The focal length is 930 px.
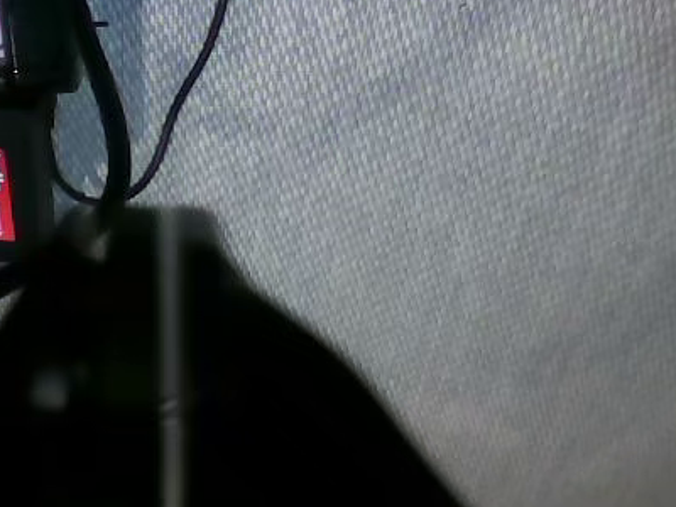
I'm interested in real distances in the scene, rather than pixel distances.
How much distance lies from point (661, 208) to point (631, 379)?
0.187 metres

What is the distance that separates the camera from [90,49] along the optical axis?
1.965 ft

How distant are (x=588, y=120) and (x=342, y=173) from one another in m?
0.176

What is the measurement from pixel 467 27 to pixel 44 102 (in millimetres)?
285

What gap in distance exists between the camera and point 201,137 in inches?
26.51

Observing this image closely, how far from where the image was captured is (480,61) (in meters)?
0.680

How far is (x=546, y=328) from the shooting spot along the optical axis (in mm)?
841

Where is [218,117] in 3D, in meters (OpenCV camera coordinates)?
(-0.087, -0.095, 0.667)

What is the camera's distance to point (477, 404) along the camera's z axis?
0.885 meters

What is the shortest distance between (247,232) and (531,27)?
9.51 inches

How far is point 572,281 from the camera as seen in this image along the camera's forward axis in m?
0.813

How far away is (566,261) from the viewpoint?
79.9 cm

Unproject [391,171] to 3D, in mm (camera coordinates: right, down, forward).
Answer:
(34, -59, 720)

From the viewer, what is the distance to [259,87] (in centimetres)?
66.1

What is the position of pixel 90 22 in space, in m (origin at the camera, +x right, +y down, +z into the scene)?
(-0.160, -0.147, 0.591)

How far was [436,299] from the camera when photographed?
0.803 meters

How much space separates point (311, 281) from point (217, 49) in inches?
8.49

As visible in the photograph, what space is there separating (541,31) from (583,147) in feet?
0.340
